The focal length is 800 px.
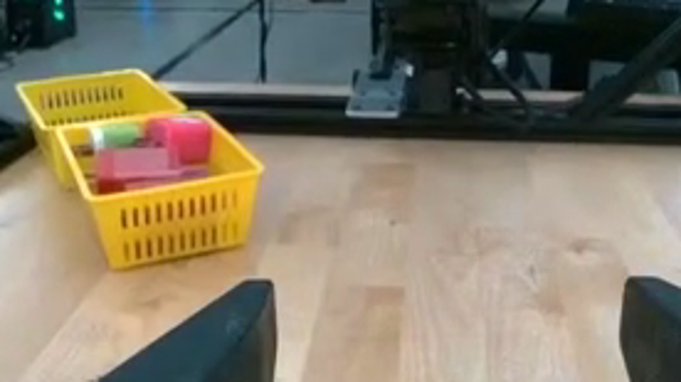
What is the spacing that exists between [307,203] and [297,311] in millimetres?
155

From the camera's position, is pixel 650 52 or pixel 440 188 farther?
pixel 650 52

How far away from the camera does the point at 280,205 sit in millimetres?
611

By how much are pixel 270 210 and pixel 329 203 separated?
0.045 m

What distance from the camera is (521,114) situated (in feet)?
2.416

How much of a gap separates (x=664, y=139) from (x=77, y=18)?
515.9 cm

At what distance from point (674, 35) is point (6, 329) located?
0.576 meters

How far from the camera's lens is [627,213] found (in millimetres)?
584

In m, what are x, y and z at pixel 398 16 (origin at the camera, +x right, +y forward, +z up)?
(0.053, 0.714, 0.158)

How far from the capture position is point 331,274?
1.667 feet

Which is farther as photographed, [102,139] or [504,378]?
[102,139]

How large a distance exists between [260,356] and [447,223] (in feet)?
1.601

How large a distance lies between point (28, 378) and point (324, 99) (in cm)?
45.3

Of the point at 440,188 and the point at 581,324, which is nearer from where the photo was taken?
the point at 581,324

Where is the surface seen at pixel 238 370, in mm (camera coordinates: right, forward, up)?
(-11, 86, -19)

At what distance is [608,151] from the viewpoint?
704 mm

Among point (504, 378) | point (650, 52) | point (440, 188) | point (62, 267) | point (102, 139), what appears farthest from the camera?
point (650, 52)

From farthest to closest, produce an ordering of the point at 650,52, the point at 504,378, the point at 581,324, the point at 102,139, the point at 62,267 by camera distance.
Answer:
the point at 650,52 > the point at 102,139 > the point at 62,267 > the point at 581,324 > the point at 504,378

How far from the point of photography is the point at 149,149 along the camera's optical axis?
1.821 ft

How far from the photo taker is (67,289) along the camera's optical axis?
19.40 inches

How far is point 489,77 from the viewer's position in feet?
2.492

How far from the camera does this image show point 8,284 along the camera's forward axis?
501 millimetres

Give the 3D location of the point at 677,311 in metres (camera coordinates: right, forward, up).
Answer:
(0.038, 0.090, -0.014)
